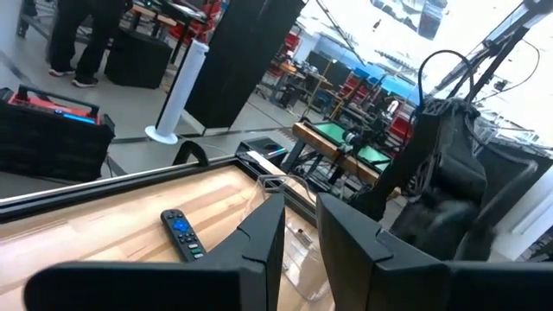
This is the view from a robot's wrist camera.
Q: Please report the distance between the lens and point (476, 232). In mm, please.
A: 287 millimetres.
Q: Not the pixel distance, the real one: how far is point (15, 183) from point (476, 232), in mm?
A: About 1957 millimetres apart.
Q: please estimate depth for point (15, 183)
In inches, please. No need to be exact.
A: Somewhere near 57 inches.
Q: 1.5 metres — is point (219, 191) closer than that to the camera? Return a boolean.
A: True
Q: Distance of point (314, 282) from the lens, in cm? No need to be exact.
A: Estimated at 56 centimetres.
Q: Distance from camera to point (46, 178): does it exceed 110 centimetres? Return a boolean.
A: True
